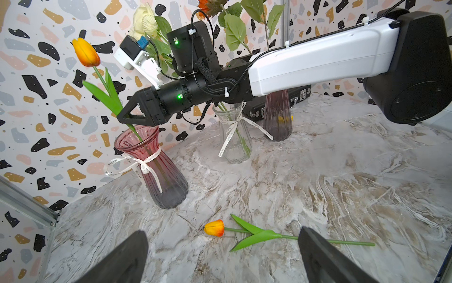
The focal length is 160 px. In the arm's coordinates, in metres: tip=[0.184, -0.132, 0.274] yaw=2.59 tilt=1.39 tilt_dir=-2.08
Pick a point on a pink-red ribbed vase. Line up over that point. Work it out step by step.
Pink-red ribbed vase: at (158, 170)
Going straight down, the gripper lands: below the picture
Offset right in the picture: about -0.189 m
Offset up in the picture: about 0.227 m
Picture right, in the arm's axes = (cos(yaw), sin(yaw)) = (cos(2.59), sin(2.59)) = (-0.852, 0.524)
Picture up, in the arm's axes = (-sin(yaw), cos(yaw)) = (-0.524, -0.852)
Move = offset right * picture right + offset up * picture up = -0.189 * (-0.852, 0.524) + 0.227 * (-0.524, -0.852) = (0.042, -0.292) m
Goal = tip + move = (0.184, -0.132) + (0.042, -0.292) = (0.226, -0.424) m
Length of the move = sqrt(0.042^2 + (-0.292)^2) = 0.295 m
Lined up before the move (within 0.02 m)? 0.295 >= 0.02, so no
